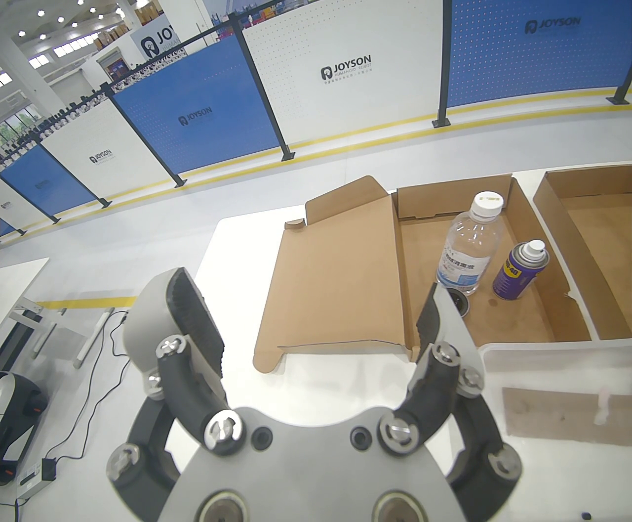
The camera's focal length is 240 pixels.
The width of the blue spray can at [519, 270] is 1.7 inches.
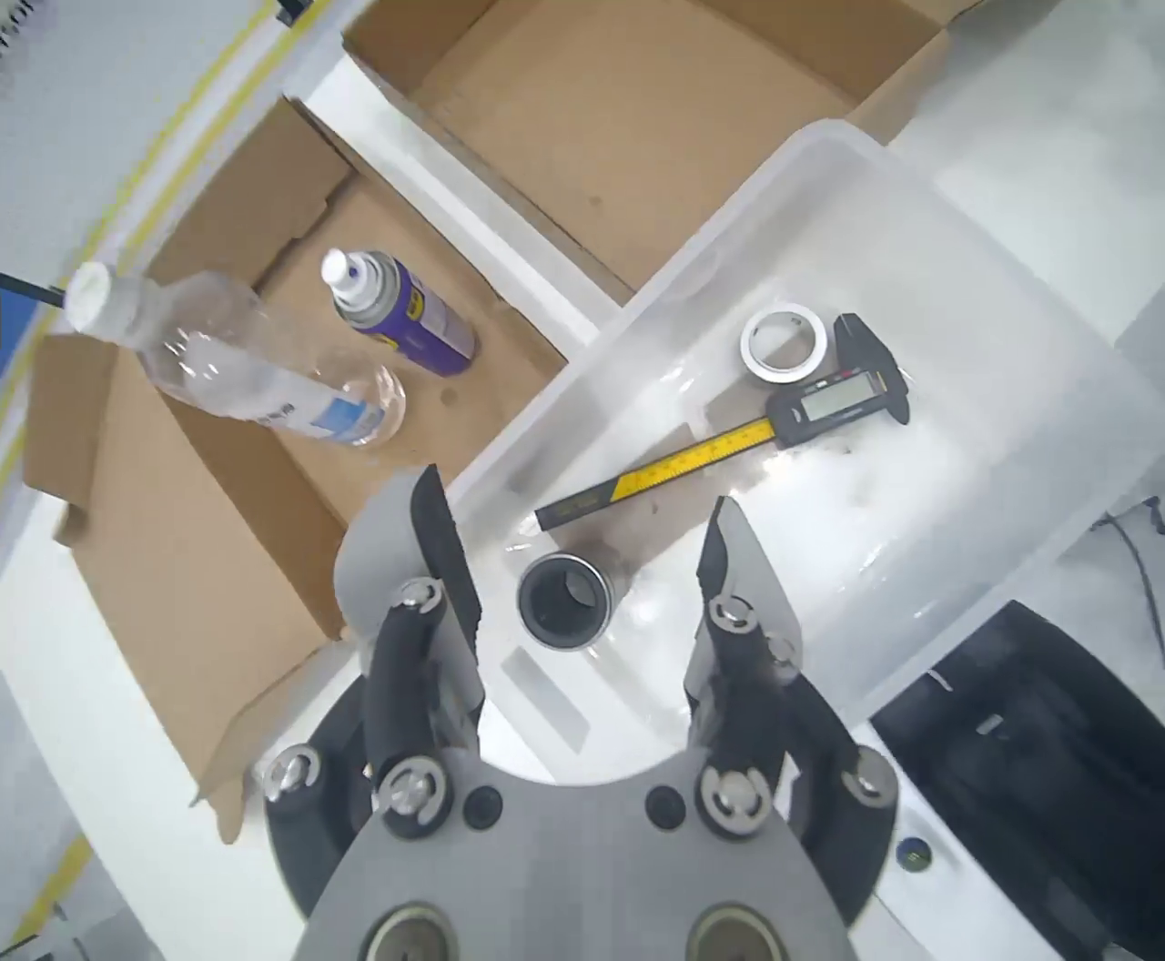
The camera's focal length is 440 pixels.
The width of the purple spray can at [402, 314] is 1.6 inches.
